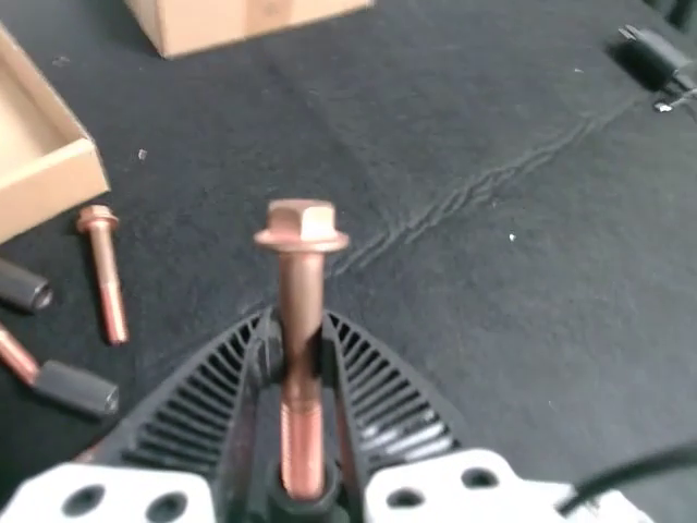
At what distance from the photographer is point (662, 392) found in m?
0.29

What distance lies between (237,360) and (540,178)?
0.29 m

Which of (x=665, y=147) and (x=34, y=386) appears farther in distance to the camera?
(x=665, y=147)

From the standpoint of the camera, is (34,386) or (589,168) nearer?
(34,386)

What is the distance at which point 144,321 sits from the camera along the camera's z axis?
0.25 metres

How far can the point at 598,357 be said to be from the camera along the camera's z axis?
0.29 meters

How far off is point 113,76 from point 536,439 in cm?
31.7

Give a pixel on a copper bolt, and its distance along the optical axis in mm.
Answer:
[300, 274], 119 mm

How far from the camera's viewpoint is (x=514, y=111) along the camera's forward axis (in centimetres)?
36.2

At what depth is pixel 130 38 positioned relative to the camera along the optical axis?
1.038 ft

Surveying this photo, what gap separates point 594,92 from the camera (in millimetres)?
391

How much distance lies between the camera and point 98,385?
8.63 inches

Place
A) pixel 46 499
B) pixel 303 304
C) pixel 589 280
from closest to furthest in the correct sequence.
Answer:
pixel 46 499
pixel 303 304
pixel 589 280

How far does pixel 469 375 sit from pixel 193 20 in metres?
0.27

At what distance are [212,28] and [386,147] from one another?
0.440ft

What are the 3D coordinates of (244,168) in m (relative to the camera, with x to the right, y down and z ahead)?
(-0.056, -0.051, 0.292)

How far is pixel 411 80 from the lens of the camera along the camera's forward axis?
1.159 ft

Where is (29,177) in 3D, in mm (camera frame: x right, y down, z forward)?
(-140, -35, 226)
